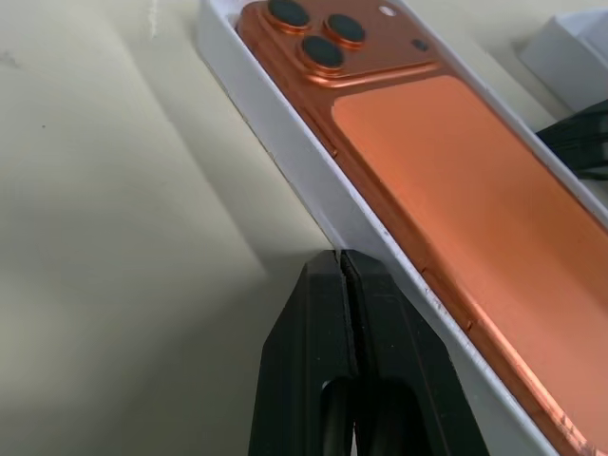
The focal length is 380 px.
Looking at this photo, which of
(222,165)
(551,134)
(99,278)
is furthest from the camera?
(551,134)

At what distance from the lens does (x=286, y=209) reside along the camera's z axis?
0.103 m

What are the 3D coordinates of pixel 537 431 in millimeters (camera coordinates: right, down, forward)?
(50, 43, 80)

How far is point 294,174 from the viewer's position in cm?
10.7

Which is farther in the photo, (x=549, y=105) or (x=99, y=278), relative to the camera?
(x=549, y=105)

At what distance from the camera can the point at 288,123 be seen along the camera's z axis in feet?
0.341

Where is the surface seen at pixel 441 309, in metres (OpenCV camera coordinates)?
(0.032, 0.018, 0.087)

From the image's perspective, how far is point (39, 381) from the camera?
0.069 metres

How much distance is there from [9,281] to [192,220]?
0.039 m

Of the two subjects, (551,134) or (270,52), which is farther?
(551,134)

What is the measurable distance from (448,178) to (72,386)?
0.103m

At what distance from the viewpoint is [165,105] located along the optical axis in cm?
10.9

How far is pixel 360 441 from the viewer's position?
65 mm

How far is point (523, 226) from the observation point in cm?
11.1

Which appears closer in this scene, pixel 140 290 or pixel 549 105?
pixel 140 290

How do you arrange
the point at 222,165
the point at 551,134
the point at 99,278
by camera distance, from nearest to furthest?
the point at 99,278
the point at 222,165
the point at 551,134

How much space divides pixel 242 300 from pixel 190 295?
1.2cm

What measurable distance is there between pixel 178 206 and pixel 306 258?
0.036 meters

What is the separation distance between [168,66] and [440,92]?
3.57 inches

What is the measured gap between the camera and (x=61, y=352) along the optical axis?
0.073m

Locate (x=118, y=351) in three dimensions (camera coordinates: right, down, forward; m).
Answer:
(-0.038, 0.024, 0.076)

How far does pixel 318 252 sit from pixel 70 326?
5.9 centimetres

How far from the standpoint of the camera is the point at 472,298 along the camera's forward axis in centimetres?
8.8
